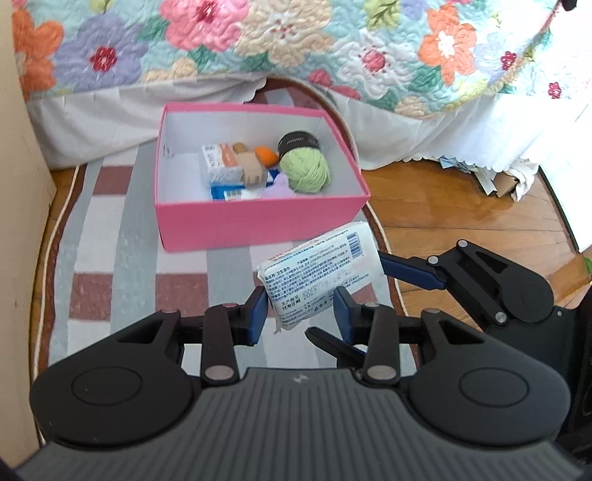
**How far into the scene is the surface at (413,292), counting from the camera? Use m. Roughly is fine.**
around 0.46 m

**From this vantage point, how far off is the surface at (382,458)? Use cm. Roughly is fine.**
around 3 cm

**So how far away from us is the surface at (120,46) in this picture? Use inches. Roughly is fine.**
around 12 in

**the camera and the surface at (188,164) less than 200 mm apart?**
no

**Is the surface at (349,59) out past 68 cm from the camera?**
no

